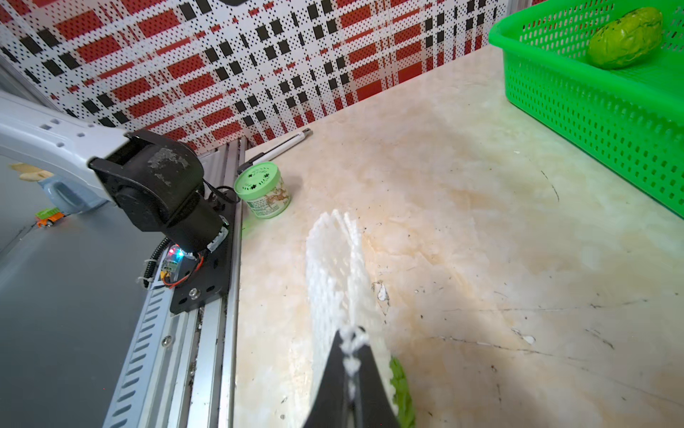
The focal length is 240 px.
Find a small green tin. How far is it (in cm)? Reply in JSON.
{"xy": [260, 188], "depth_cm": 32.8}
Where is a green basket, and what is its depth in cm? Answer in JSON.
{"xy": [616, 112], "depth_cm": 22.2}
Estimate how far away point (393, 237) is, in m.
0.279
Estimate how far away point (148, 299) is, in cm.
31.4
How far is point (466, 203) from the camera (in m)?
0.282
